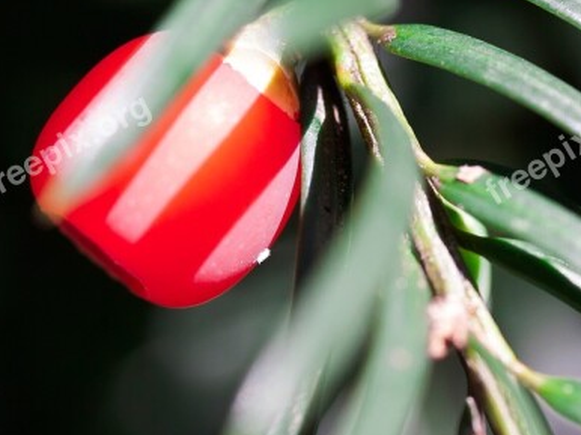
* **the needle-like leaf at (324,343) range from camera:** 5 centimetres
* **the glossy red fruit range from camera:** 6 centimetres
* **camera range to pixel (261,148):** 6 centimetres
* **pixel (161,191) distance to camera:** 6 centimetres
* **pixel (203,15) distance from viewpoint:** 5 centimetres
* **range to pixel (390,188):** 5 centimetres
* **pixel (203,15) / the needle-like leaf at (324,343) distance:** 1 centimetre
